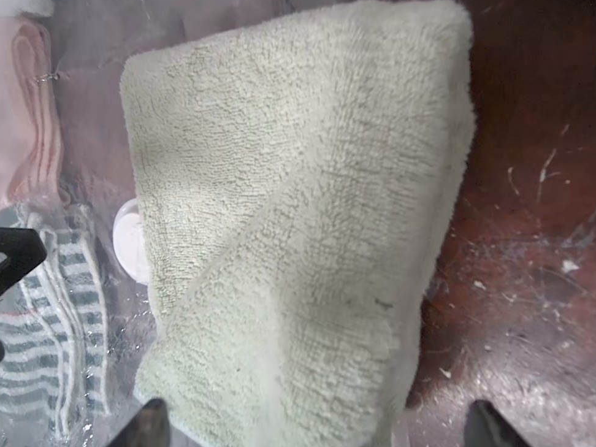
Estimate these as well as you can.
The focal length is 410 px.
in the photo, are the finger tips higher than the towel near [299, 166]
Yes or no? No.
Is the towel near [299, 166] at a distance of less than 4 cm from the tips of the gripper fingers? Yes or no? No.
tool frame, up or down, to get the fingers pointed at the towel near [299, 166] Up.
